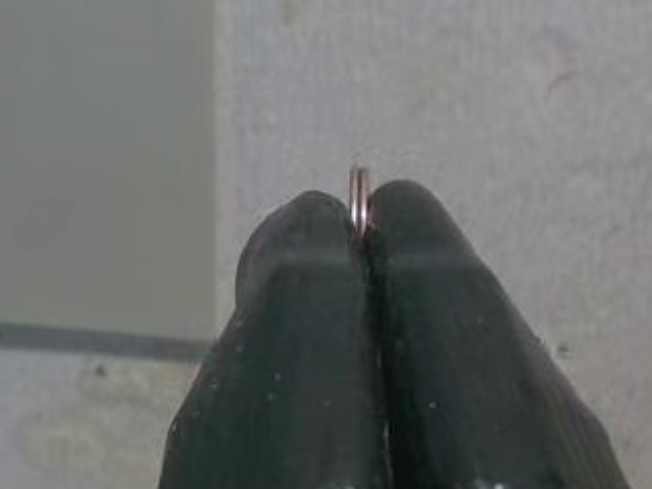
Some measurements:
**Question:** In the actual world, point (97,11) is how far from point (591,215), in inches?
**Answer:** 5

**Question:** How much further from the camera does point (174,150) appear to be than point (330,359), in inches?
**Answer:** 6

**Question:** Does the camera see point (62,342) from a shorter distance than point (323,328)?
**Answer:** Nope

**Question:** What's the distance between point (640,246) and point (330,359), in inches?
**Answer:** 6

**Question:** need distance point (323,328) to point (62,342)
(Unit: inches)
**Answer:** 7

**Question:** Find the distance between point (591,215) and the camera. (Unit: inches)
**Answer:** 8

**Question:** What is the depth value of point (97,11), in inches?
**Answer:** 8

